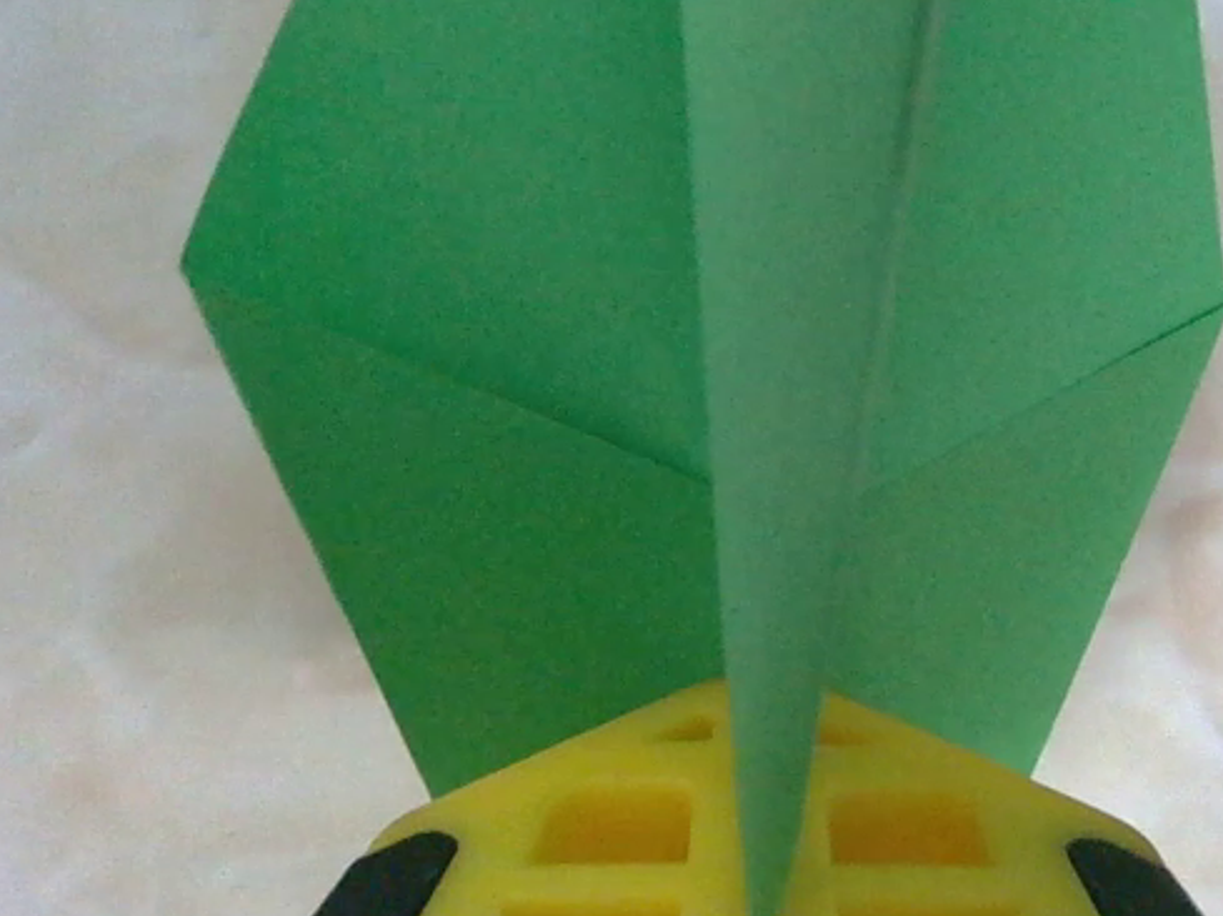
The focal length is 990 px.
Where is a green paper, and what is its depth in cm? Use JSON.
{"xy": [551, 186], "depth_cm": 8.5}
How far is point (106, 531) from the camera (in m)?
0.117
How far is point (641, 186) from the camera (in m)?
0.085
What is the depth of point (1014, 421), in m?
0.093
